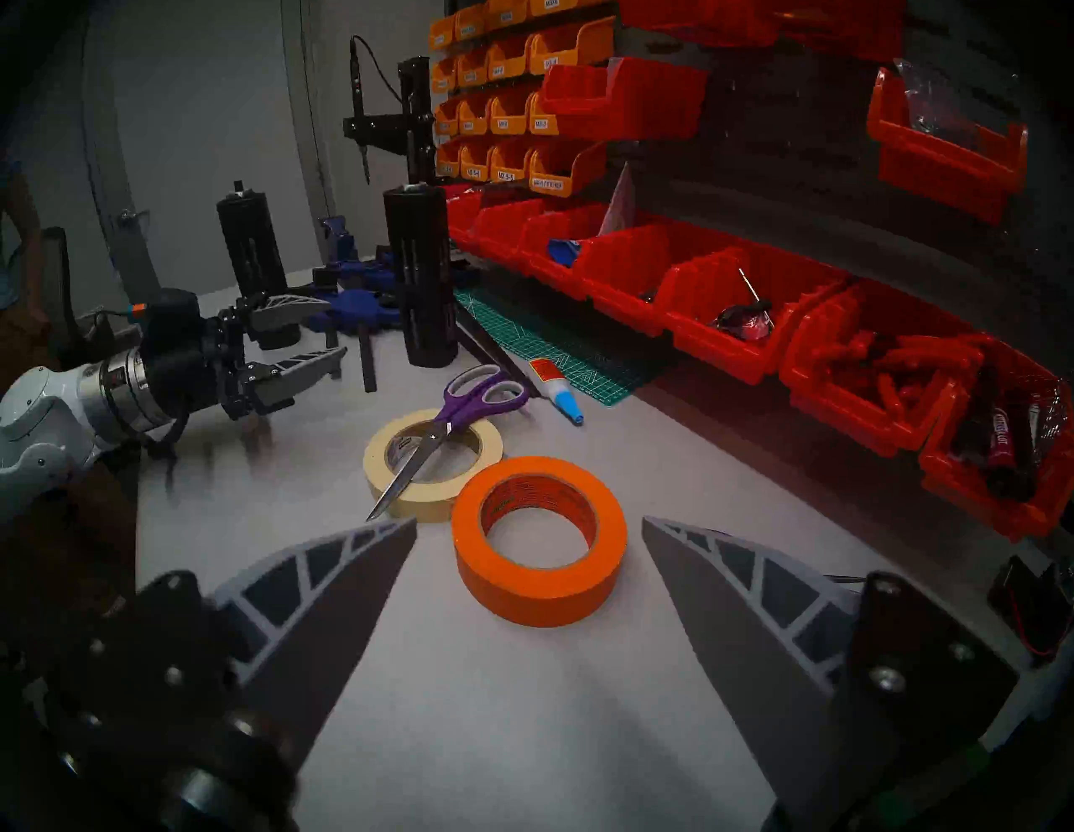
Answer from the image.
A gripper closing on the orange tape roll @ 527,596 needs an opening of about 0.107m.
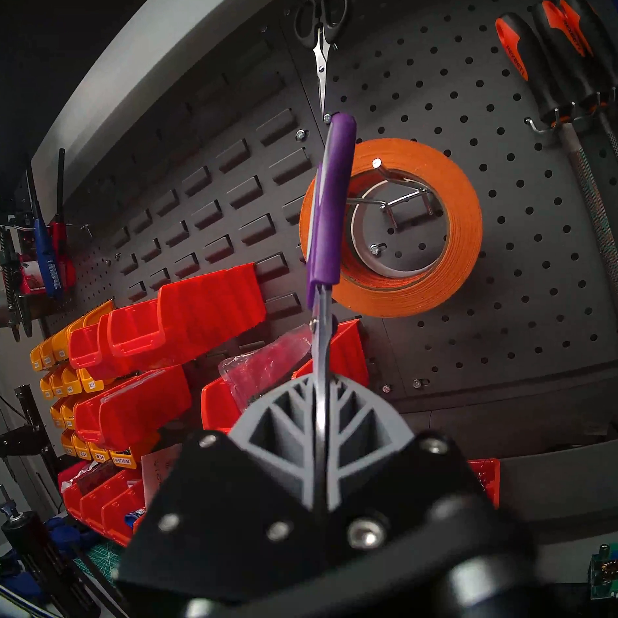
A gripper closing on the purple handle needs an opening of about 0.013m.
